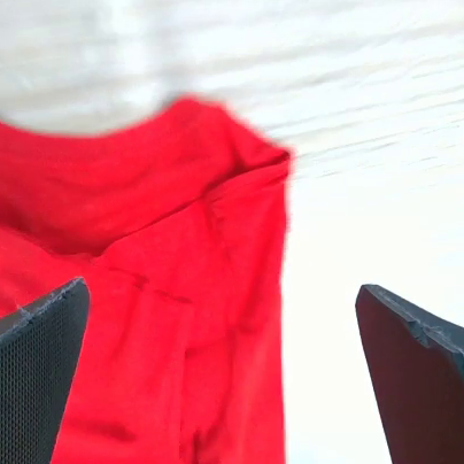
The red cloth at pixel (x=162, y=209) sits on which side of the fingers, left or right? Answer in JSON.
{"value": "left"}

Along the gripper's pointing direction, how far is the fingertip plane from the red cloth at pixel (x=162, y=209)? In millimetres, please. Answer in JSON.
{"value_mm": 139}

